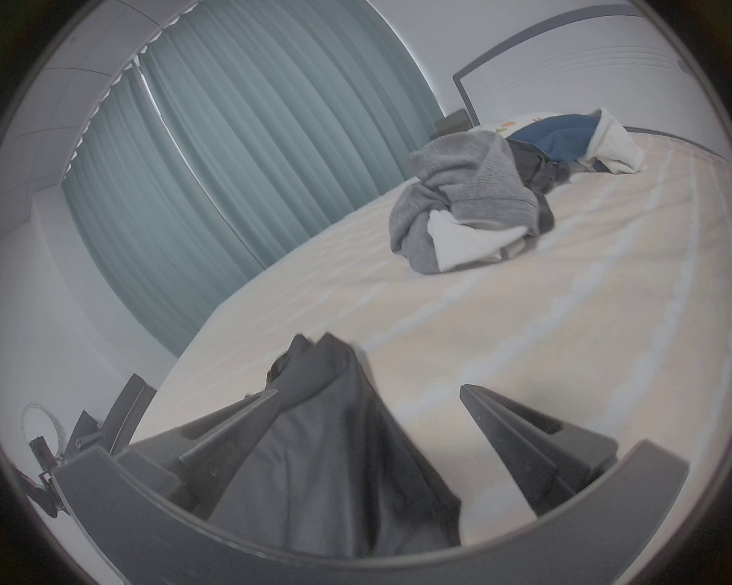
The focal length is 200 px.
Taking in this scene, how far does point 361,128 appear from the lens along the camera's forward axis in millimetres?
1061

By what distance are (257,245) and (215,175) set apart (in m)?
0.586

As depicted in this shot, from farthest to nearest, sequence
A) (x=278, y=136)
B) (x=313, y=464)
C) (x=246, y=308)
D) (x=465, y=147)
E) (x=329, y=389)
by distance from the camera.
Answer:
(x=278, y=136) → (x=246, y=308) → (x=465, y=147) → (x=329, y=389) → (x=313, y=464)

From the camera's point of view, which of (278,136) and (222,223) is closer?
(278,136)

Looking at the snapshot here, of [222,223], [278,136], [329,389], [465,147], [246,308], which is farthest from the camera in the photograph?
[222,223]

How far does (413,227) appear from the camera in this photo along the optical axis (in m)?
0.262

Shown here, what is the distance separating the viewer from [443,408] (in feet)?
0.358

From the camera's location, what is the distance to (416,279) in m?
0.226

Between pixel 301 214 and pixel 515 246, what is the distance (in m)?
1.339

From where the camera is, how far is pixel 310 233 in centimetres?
133.7

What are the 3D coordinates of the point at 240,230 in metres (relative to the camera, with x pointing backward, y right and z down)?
(-1.231, -0.888, -0.440)

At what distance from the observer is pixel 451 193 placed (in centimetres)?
18.9

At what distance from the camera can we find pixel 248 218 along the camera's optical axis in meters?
1.207

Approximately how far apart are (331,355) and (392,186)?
1.380 m

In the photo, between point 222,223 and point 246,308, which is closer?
point 246,308

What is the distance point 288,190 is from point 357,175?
1.543 feet

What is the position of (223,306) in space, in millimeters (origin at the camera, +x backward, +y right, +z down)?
(-1054, -871, 83)

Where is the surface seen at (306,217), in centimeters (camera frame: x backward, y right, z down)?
(-128.2, -40.2, -51.4)

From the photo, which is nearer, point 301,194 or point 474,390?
point 474,390

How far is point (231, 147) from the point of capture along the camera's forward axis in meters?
0.960

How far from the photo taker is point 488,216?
16.1 cm

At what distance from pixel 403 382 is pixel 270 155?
4.806ft

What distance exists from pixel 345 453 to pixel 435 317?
128mm
